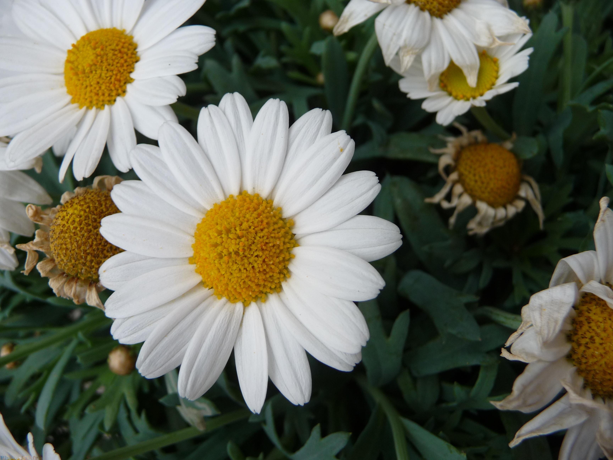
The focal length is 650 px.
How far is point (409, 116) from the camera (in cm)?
17.0
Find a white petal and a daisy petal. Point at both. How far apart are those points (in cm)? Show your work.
White petal: pixel (286, 358), depth ~ 11.3 cm
Daisy petal: pixel (252, 359), depth ~ 11.4 cm
Gap in the image plane ~ 0.6 cm
Depth gap = 11.4 - 11.3 = 0.1 cm
Total distance = sqrt(gap in the image plane**2 + depth gap**2) = sqrt(0.6**2 + 0.1**2) = 0.6 cm
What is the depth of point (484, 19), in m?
0.131
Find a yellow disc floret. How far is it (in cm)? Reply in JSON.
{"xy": [244, 248], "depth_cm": 11.7}
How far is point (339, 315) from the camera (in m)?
0.110
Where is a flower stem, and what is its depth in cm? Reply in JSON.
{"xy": [358, 81], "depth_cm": 14.8}
